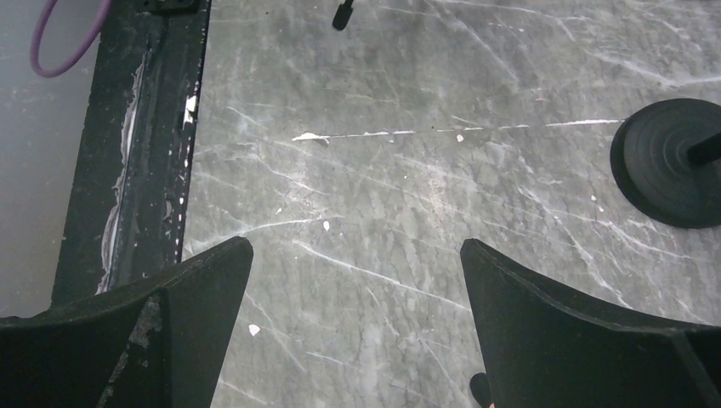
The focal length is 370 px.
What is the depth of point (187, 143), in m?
0.361
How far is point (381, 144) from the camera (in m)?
0.339
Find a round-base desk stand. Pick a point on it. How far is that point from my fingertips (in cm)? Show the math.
Where the fingertips would meet: at (352, 248), depth ≈ 14.9 cm
Round-base desk stand: at (667, 139), depth ≈ 29.6 cm
Forward = object depth − fingertip depth = 29.6 − 14.9 = 14.7 cm
Right of the fingertips ≈ 24.9 cm
Down from the fingertips ≈ -6.9 cm
Straight-line distance = √(forward² + right² + down²) = √(14.7² + 24.9² + (-6.9)²) = 29.7 cm
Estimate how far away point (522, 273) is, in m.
0.104
